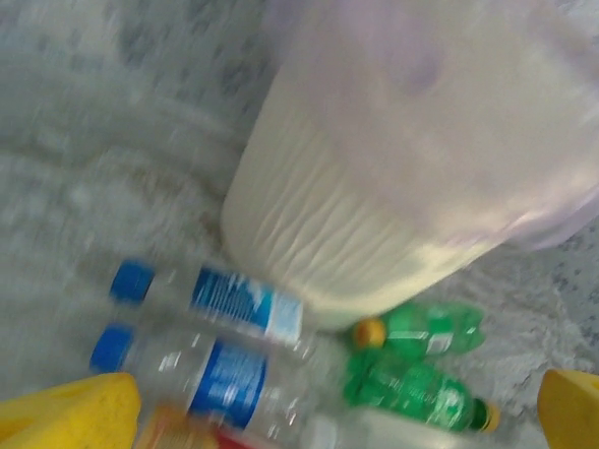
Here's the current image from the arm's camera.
Query: In terms of the image's left and right, which way does the label seen at x=229, y=295 go to reach the green bottle seen at x=417, y=330?
Result: right
Query: Is 12 centimetres of forward travel enough to carry the fingertips beyond the point where they line up with the green bottle seen at x=417, y=330? Answer yes or no.
Result: no
